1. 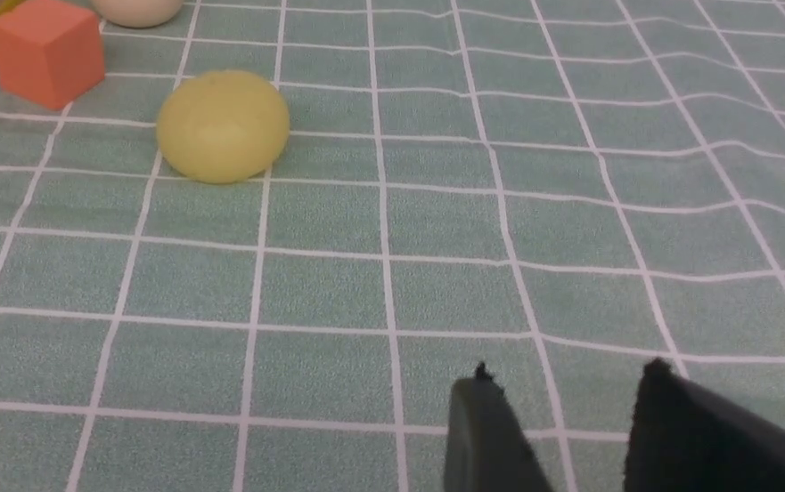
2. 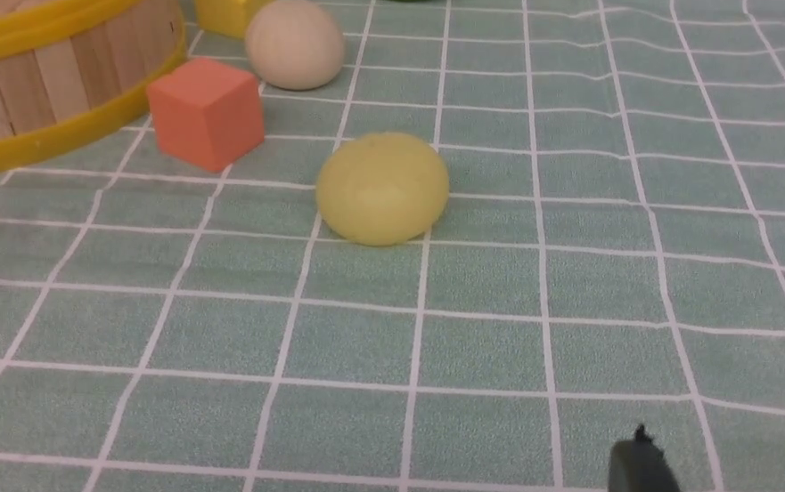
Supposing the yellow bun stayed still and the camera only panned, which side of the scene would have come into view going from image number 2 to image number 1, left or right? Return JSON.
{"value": "right"}
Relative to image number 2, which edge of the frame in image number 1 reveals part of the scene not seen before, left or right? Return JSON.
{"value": "right"}
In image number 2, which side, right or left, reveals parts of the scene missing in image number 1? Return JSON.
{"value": "left"}
